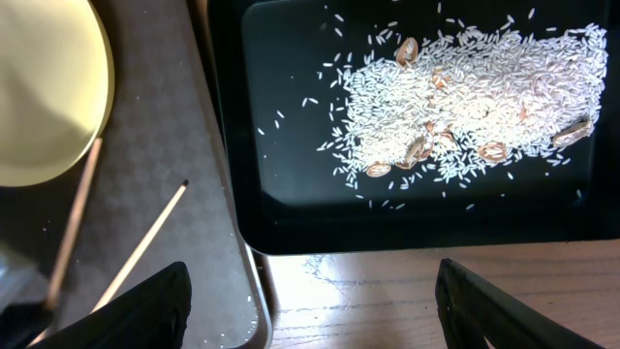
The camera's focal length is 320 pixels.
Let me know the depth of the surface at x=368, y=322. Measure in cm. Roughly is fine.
28
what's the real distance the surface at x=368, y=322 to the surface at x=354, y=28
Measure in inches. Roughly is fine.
9
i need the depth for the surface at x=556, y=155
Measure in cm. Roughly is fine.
23
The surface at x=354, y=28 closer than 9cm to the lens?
no
